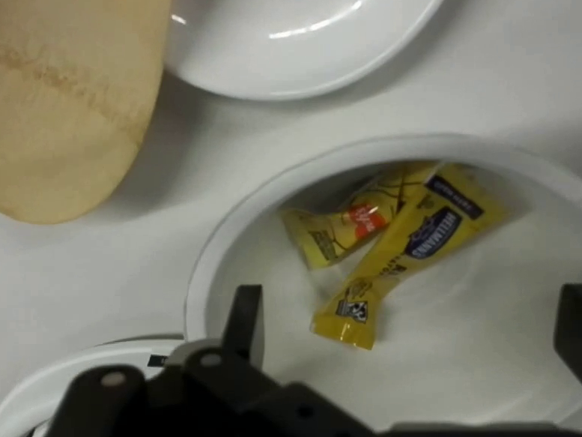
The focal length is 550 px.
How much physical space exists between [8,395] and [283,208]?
0.592ft

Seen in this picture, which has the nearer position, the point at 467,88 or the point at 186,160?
the point at 467,88

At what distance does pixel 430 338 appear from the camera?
259mm

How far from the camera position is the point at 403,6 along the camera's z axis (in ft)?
0.551

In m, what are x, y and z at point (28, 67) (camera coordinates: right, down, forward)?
(-0.081, -0.046, 0.173)

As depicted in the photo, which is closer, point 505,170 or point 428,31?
point 505,170

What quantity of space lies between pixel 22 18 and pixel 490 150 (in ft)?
0.459

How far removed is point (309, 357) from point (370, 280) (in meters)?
0.055

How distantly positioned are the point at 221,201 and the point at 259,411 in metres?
0.144

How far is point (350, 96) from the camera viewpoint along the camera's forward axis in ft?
0.655

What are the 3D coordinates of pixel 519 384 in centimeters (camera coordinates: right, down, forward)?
(10.0, 7.3, 23.5)

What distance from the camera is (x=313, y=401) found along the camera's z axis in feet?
0.307

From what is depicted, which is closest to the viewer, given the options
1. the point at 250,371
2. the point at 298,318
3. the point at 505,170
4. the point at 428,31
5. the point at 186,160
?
the point at 250,371

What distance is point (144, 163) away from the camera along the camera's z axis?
219 millimetres

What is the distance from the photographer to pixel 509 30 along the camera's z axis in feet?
0.604

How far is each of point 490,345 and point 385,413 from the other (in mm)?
60

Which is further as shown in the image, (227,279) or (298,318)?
(298,318)

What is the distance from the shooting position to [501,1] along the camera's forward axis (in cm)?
17.9

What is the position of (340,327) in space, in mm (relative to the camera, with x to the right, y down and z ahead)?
(23, 50, 251)

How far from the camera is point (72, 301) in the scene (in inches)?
10.33

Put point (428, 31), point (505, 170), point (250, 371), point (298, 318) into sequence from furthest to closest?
point (298, 318), point (428, 31), point (505, 170), point (250, 371)

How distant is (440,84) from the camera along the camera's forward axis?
0.195 m
